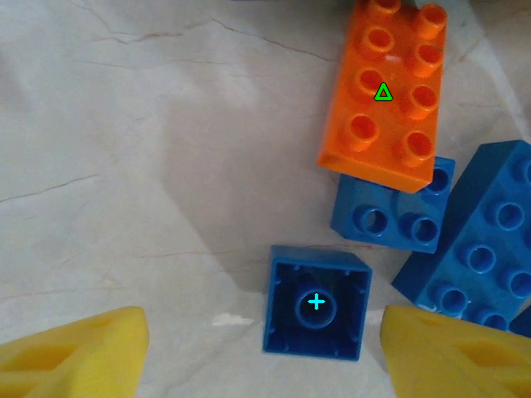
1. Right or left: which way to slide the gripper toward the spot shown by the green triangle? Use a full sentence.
For alignment with the spot shown by the green triangle, the direction of travel is right.
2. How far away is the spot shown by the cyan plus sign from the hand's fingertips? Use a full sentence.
The separation between the fingertips and the spot shown by the cyan plus sign measures 1.0 inches.
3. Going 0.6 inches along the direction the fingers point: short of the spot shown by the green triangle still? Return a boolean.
True
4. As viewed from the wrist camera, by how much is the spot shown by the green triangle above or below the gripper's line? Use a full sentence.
In the wrist view, the vertical jog that puts the tool tip in line with the spot shown by the green triangle is 2.4 inches up.
